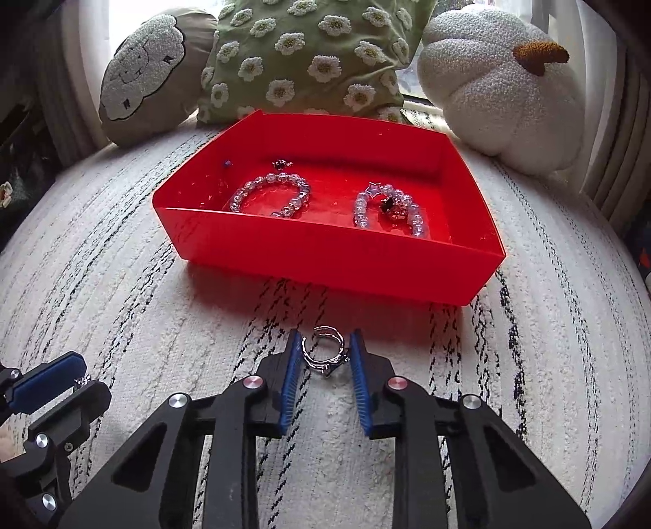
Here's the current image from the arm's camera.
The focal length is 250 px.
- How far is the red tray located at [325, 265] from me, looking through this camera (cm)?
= 13.4
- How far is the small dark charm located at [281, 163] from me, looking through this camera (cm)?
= 23.2
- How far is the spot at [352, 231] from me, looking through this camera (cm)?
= 11.0
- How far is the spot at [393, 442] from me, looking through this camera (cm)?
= 9.8
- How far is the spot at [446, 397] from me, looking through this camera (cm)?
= 11.1
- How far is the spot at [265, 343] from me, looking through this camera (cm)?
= 13.3
